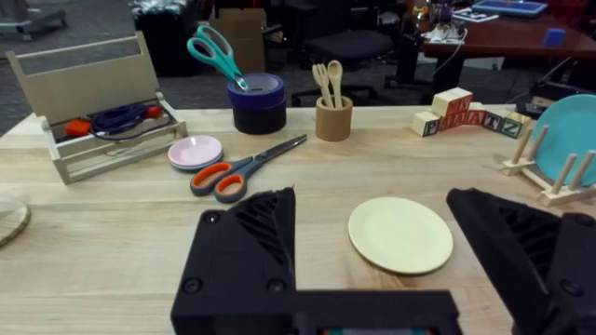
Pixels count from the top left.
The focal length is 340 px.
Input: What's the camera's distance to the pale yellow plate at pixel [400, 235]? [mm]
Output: 386 millimeters.
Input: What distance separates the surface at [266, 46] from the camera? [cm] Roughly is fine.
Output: 330 centimeters.
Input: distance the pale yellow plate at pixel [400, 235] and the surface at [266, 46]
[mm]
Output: 3206 millimeters.
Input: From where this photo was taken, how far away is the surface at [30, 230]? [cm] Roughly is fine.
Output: 41 centimeters.
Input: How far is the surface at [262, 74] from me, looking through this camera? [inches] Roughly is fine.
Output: 24 inches.
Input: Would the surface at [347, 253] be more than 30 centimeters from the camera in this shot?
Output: Yes.
